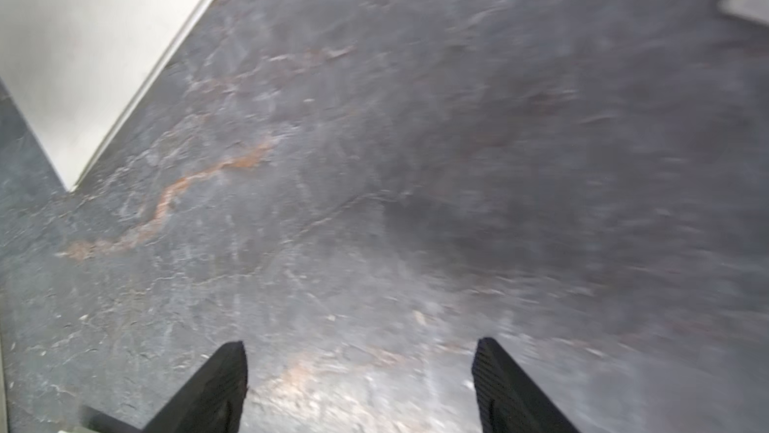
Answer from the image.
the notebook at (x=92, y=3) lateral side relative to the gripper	left
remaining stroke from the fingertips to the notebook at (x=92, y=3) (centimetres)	18
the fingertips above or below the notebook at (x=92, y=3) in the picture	below
